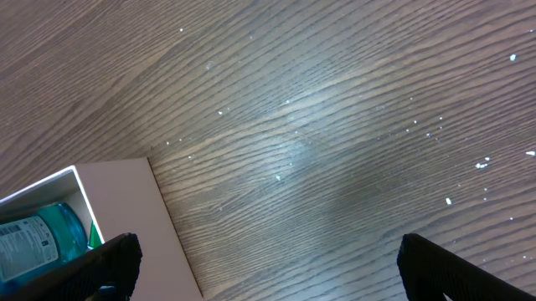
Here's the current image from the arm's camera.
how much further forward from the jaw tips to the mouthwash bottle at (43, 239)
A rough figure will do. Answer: 16 cm in the pointing direction.
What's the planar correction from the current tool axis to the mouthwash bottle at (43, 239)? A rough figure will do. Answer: Move 26 cm left and 15 cm down.
